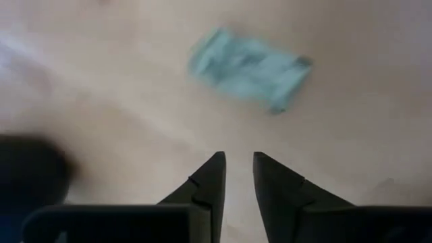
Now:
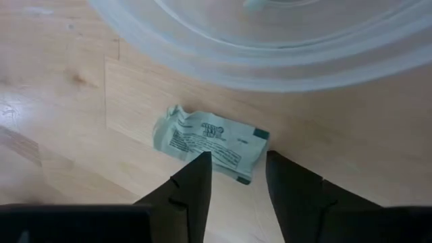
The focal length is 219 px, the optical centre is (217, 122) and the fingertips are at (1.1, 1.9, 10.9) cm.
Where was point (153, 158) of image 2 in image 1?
[185, 86]
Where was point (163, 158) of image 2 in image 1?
[194, 86]
